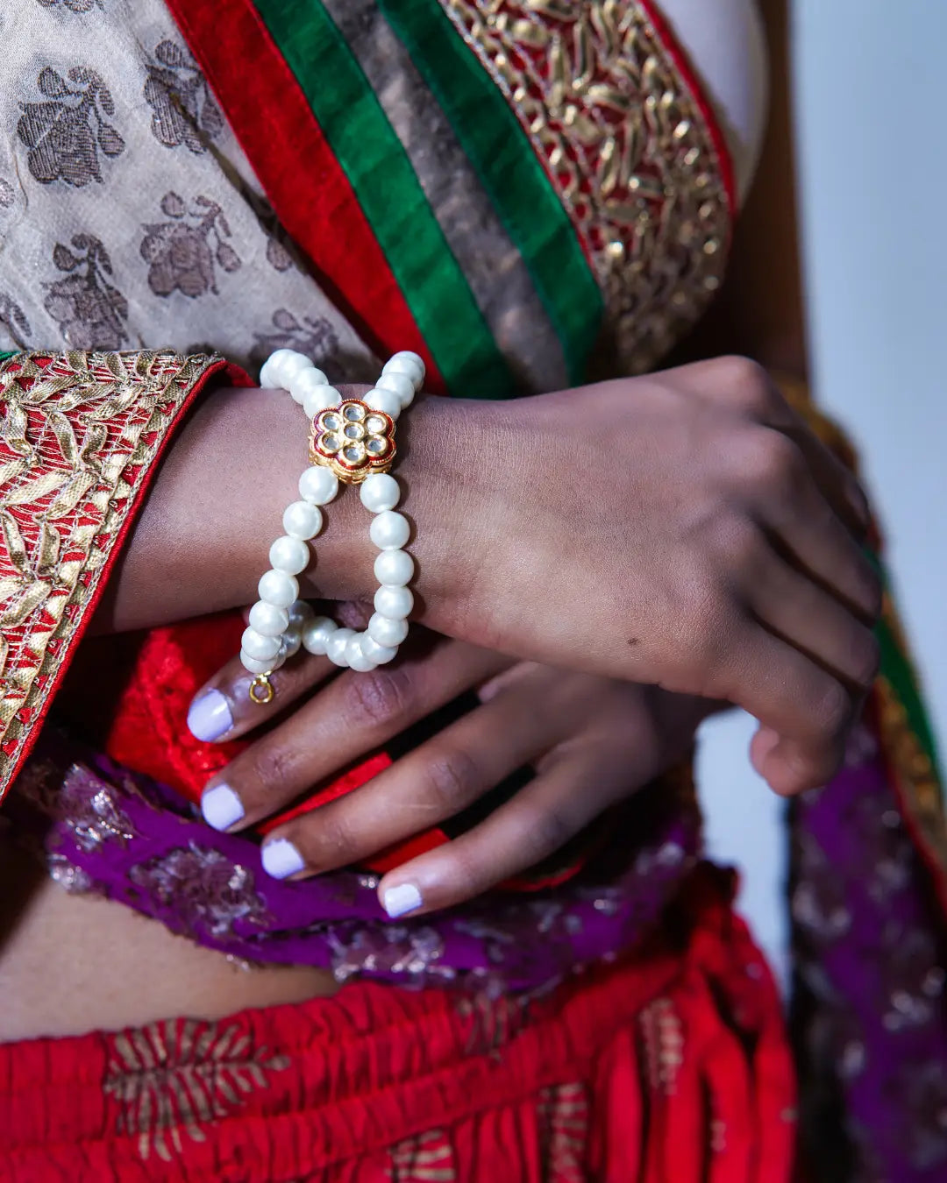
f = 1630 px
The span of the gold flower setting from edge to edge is 2.0 centimetres.
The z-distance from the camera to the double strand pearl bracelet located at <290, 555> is 37.1 centimetres.
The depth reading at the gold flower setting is 37.2 centimetres.
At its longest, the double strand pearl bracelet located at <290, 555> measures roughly 8.5 centimetres.
